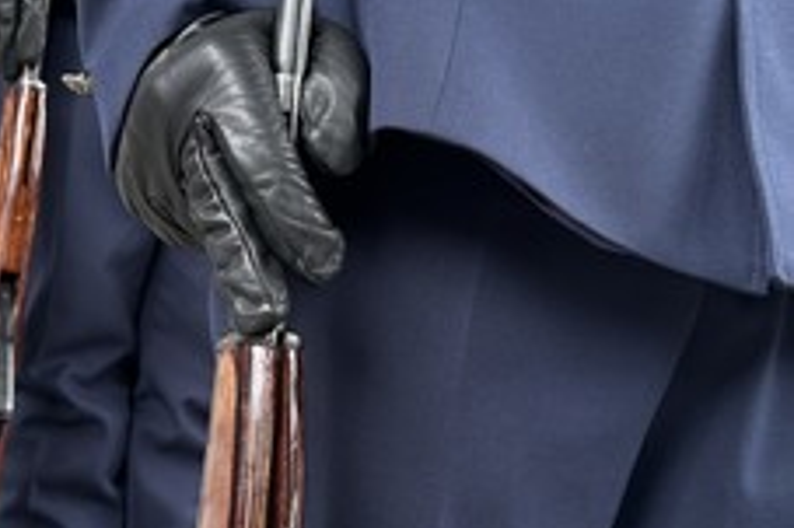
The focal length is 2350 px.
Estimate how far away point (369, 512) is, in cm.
146.5
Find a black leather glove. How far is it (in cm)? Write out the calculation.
Location: (243, 155)
Opposite edges: (239, 15), (253, 333)
Apparent size = √((253 − 239)² + (333 − 15)²) = 318 px
Actual size ≈ 19.2 cm
Distance = focal length × actual size ÷ apparent size = 2350 × 19.2 ÷ 318 = 141.9 cm
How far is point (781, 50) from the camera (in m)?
1.42
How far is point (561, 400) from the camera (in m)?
1.45
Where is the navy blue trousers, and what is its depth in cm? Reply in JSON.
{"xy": [103, 393], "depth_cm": 218.5}
